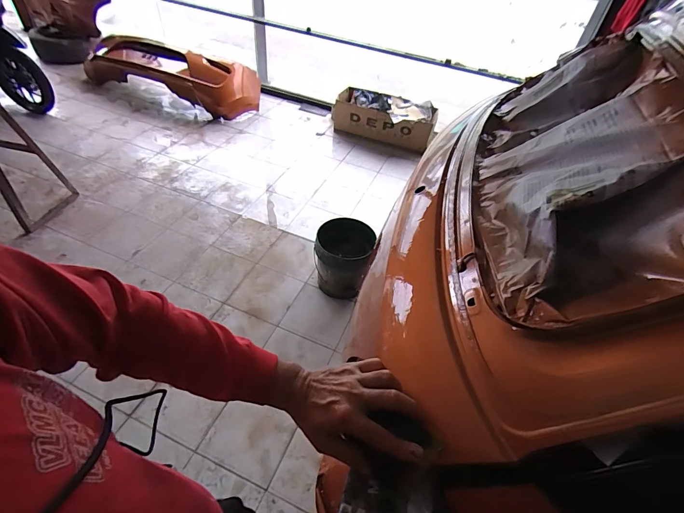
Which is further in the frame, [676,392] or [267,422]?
[267,422]

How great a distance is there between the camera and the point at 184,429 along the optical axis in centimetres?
137.4

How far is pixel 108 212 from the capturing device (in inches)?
82.75

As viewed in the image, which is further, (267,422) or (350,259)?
(350,259)

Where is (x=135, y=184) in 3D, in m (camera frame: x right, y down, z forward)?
(-1.285, -0.448, 2.245)

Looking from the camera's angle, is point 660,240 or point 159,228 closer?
point 660,240

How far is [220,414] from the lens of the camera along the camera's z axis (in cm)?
140.1

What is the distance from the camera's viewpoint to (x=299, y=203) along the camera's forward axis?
2.29 m

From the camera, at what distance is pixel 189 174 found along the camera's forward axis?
93.75 inches

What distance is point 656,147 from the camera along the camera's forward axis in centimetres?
48.0

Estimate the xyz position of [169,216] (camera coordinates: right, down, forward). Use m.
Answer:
(-1.004, -0.234, 2.096)

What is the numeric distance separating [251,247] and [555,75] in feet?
5.23

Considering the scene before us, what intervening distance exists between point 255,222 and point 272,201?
0.659ft

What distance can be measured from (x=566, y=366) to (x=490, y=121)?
73.4cm

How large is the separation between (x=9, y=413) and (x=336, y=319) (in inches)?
61.32

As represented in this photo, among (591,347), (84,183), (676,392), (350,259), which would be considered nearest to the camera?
(676,392)

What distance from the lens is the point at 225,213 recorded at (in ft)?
7.21

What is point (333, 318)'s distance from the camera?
5.761 feet

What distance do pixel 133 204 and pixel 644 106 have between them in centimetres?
231.5

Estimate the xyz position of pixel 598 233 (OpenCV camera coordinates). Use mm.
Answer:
(338, -30, 476)

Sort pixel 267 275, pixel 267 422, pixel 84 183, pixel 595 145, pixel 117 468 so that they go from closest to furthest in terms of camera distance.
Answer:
1. pixel 117 468
2. pixel 595 145
3. pixel 267 422
4. pixel 267 275
5. pixel 84 183

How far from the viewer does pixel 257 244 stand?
6.688 ft

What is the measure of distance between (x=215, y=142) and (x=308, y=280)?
4.861ft
